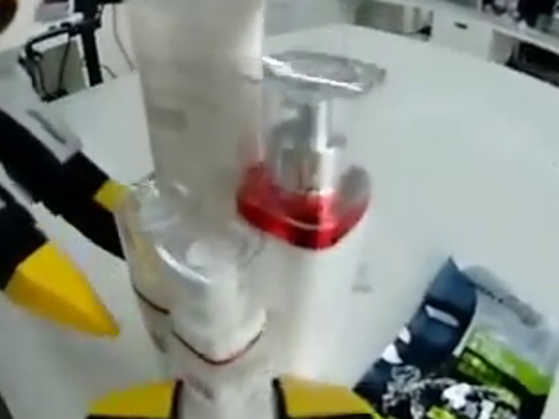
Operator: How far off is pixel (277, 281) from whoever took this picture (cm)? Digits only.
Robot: 12.1
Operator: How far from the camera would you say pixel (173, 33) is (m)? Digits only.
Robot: 0.116
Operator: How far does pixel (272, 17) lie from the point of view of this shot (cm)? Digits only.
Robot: 281.1
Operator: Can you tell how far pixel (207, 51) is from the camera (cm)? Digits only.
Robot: 11.2
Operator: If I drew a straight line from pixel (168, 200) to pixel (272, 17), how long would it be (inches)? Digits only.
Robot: 122.4
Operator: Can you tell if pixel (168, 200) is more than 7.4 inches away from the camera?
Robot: No.
